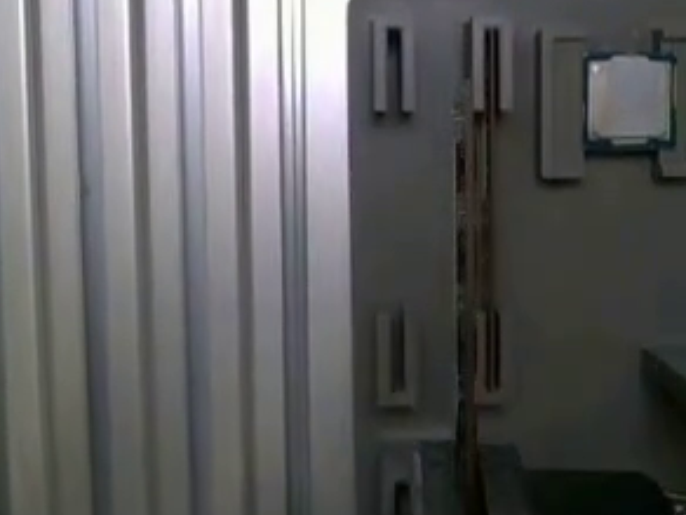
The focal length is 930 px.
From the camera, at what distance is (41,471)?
0.378 m

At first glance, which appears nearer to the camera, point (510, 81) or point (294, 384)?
point (510, 81)

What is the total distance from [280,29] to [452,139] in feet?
0.258

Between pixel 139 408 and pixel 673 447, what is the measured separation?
215 millimetres

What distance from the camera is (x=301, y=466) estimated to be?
38.3cm

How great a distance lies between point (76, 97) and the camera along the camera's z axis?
362mm

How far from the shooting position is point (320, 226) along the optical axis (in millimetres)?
366

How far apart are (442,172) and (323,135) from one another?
0.160 ft

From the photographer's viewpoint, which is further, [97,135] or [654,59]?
[97,135]

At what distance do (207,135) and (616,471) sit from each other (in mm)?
211

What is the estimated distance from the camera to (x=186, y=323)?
0.372 m

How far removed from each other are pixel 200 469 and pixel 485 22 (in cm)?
20.8

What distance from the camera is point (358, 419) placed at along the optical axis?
0.370 m

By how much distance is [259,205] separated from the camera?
0.366m

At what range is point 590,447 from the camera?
370 millimetres

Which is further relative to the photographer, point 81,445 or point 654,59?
point 81,445

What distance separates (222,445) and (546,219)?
0.157 meters

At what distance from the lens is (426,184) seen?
14.04 inches

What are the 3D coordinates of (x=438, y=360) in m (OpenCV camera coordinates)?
(0.038, 0.040, 0.365)

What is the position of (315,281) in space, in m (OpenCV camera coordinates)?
(-0.010, 0.009, 0.369)

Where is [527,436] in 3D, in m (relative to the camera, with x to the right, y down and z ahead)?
(0.074, 0.071, 0.369)
